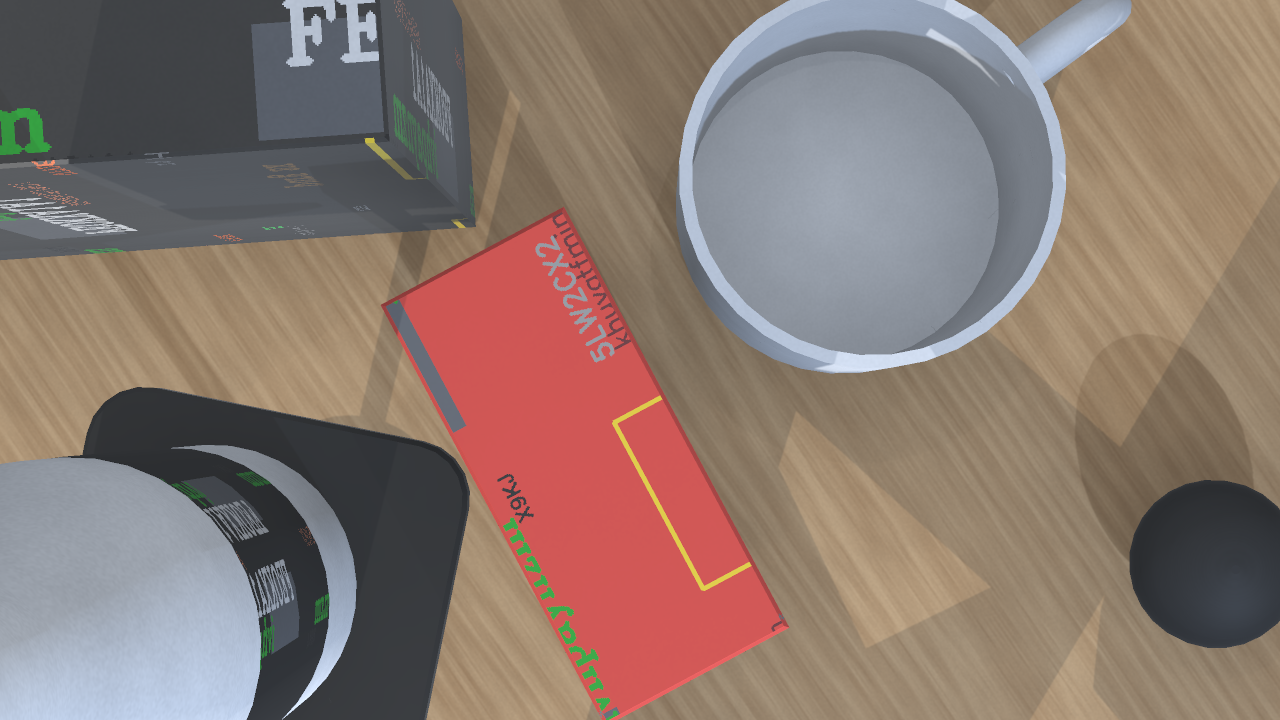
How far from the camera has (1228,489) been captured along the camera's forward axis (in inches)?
22.80

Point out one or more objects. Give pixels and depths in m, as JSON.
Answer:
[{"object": "ball", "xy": [1209, 563], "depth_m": 0.567}, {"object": "mug", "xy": [876, 176], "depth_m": 0.608}]

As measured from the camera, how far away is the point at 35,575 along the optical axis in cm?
30.6

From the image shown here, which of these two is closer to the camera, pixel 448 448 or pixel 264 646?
pixel 264 646

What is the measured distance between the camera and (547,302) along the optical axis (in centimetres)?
42.8

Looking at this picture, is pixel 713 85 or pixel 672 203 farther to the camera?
pixel 672 203

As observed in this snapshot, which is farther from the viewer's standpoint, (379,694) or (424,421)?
(424,421)

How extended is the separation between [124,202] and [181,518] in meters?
0.16

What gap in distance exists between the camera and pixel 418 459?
477 millimetres

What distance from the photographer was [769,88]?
1.996 feet

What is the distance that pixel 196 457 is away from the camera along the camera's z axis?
41.6 cm

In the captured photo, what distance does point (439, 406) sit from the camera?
0.43 m

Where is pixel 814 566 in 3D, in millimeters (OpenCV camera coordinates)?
(46, 55, 610)

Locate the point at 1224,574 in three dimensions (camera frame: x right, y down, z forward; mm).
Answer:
(144, 53, 567)

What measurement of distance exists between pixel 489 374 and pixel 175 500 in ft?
0.29

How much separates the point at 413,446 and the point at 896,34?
17.7cm

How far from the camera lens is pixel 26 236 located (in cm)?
54.9

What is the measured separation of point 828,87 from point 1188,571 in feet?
0.51
